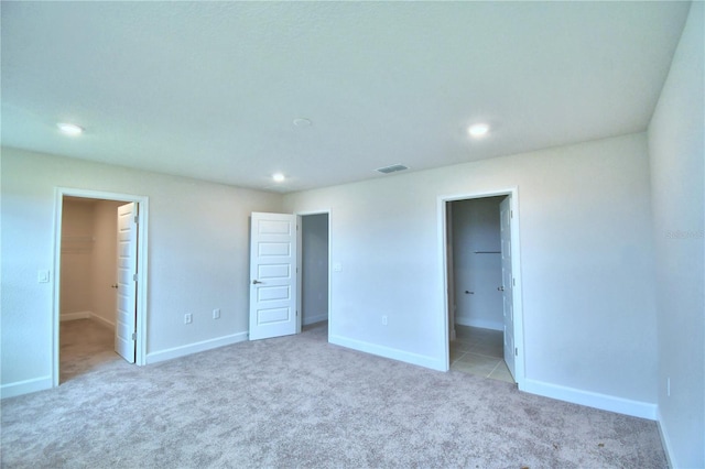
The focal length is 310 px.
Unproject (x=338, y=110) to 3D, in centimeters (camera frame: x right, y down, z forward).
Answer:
(-10, -92, 228)

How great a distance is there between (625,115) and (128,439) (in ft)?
14.9

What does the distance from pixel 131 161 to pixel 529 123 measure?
4167 millimetres

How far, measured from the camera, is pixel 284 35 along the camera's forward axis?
148cm

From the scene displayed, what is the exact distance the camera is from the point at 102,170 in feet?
12.1

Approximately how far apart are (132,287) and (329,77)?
386 centimetres

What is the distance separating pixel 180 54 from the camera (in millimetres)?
1615

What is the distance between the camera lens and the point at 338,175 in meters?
4.27

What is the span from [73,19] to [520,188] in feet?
11.8

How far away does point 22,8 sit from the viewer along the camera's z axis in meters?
1.31

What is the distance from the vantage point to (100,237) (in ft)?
20.9

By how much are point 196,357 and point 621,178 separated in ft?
17.2

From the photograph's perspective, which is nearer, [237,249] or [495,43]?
[495,43]

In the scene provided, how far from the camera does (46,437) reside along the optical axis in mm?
2408

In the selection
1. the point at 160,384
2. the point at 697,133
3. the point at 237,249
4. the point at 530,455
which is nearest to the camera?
the point at 697,133

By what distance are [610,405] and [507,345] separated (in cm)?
119

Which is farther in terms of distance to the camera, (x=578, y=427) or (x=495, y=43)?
(x=578, y=427)

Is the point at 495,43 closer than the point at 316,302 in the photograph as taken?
Yes

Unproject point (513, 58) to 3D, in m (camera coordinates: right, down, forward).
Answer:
(0.87, -0.95, 1.66)

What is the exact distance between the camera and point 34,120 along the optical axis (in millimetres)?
2443

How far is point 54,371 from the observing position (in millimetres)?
3301

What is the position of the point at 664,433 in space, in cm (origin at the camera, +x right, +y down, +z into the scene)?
(229, 146, 226)

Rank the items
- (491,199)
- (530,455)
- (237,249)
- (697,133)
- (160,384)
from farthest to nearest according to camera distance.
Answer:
1. (491,199)
2. (237,249)
3. (160,384)
4. (530,455)
5. (697,133)
